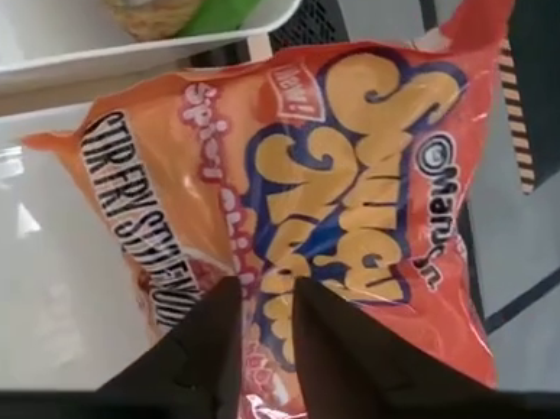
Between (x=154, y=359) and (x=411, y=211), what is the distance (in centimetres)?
8.5

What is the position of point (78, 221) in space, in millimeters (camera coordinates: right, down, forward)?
(-82, 5, 181)

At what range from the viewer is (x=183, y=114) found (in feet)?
0.354

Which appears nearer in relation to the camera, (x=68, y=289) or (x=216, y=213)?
(x=216, y=213)

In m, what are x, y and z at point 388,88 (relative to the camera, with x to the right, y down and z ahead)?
(0.026, -0.030, 0.119)

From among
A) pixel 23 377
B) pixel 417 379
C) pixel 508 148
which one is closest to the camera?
pixel 417 379

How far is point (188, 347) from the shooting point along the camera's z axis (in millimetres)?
69

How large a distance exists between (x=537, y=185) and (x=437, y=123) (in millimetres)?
2193

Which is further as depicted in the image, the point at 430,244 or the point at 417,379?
the point at 430,244

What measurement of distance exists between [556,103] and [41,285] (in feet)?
7.699

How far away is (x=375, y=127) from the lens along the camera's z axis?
4.77 inches

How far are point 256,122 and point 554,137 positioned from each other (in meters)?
2.330

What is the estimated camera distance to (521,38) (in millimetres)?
1933

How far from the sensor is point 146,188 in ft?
0.363

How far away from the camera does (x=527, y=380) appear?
211.9 cm

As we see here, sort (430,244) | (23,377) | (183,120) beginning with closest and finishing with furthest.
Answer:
(183,120) → (430,244) → (23,377)

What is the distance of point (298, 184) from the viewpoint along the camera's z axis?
120 millimetres

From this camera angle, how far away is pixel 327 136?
11.9 cm

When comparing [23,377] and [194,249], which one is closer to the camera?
[194,249]

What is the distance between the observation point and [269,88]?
11.4 cm

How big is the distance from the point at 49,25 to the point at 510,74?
2030mm

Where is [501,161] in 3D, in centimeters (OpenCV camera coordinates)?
(84.2, -18.5, 191.1)
